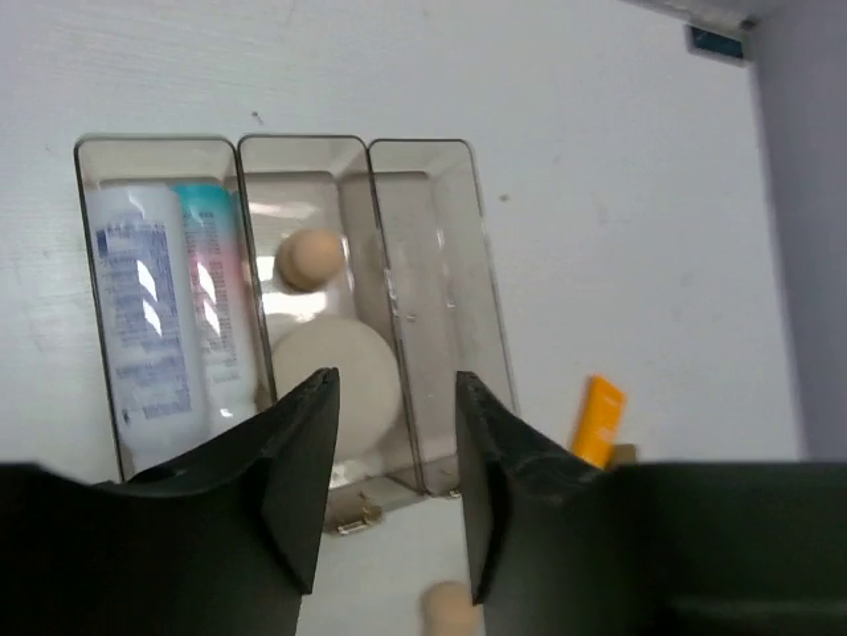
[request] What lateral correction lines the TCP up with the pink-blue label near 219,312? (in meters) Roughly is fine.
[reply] left: 0.10 meters
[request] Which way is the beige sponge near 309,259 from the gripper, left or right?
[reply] left
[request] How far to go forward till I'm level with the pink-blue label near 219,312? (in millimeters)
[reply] ~105 millimeters
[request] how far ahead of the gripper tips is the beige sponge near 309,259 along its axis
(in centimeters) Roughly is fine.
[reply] ~14 centimeters
